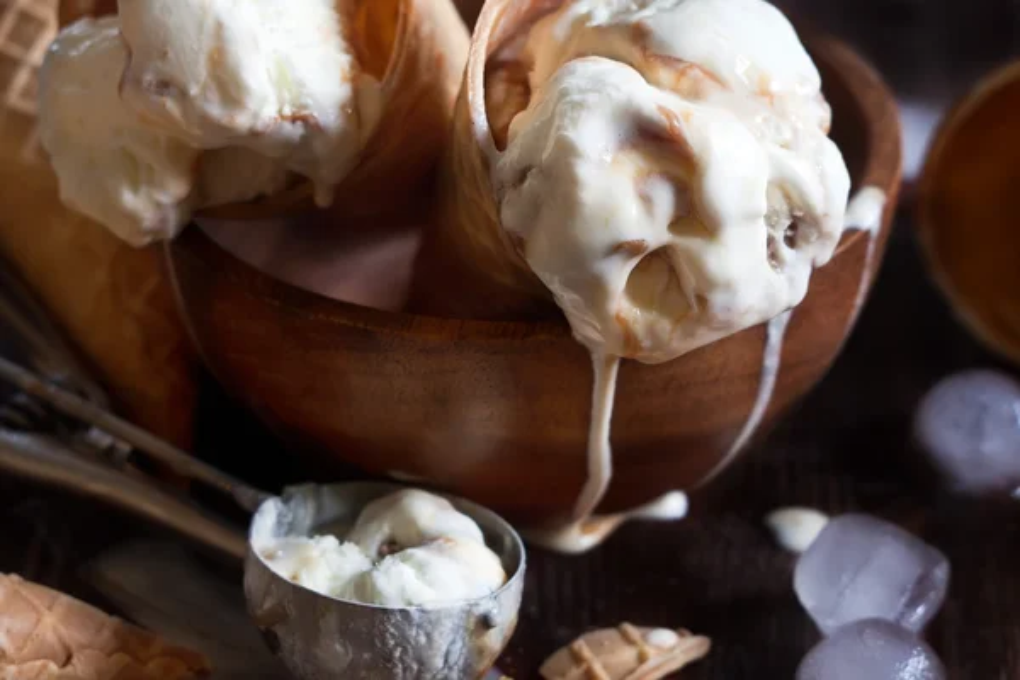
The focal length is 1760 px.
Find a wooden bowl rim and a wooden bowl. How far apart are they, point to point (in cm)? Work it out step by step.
Wooden bowl rim: at (512, 332), depth ≈ 33.3 cm
Wooden bowl: at (521, 373), depth ≈ 33.6 cm
Gap in the image plane ≈ 0.8 cm
Depth gap = 33.6 - 33.3 = 0.3 cm
Straight-line distance = √(gap in the image plane² + depth gap²) = √(0.8² + 0.3²) = 0.9 cm
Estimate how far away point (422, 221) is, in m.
0.37
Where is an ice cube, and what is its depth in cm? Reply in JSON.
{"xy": [871, 575], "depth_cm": 36.6}
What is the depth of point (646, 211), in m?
0.30
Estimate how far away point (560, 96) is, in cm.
30.9
